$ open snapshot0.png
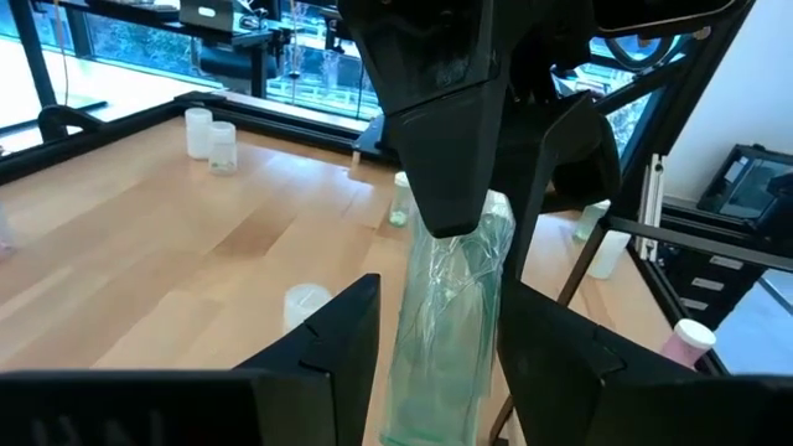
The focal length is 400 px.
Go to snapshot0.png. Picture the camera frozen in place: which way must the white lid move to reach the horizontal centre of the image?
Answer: left
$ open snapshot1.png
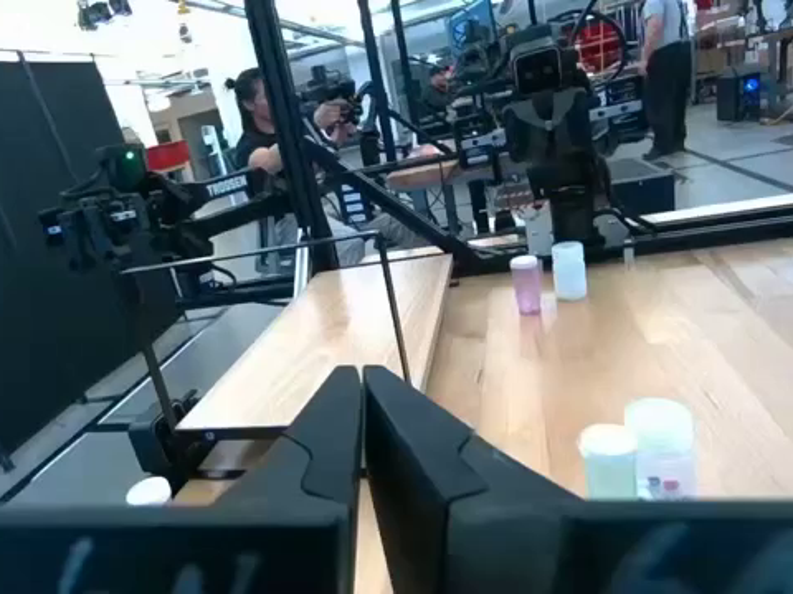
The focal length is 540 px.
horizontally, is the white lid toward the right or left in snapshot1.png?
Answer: right
